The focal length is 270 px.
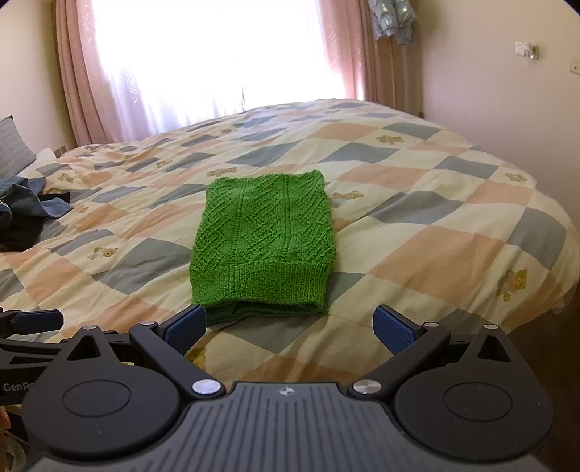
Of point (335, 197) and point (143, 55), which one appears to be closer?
point (335, 197)

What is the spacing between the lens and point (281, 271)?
1.003 ft

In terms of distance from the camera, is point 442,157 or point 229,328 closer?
point 229,328

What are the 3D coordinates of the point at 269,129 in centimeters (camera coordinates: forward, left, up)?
(103.5, 7.8, 48.1)

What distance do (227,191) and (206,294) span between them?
0.679ft

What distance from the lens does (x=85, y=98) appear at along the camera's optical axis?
4.900ft

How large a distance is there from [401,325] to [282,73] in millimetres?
2259

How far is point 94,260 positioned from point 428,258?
1.915 ft

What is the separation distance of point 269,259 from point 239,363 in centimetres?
12.6

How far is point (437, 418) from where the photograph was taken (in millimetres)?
42

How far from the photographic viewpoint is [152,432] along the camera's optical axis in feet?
0.13

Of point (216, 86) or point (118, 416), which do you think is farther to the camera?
point (216, 86)

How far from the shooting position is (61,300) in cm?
35.3

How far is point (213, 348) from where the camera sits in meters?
0.29

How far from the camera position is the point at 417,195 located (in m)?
0.47

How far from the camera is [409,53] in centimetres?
179.1

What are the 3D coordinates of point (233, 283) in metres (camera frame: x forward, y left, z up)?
(0.296, 0.061, -0.040)

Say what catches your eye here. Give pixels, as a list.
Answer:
- wall (508,90)
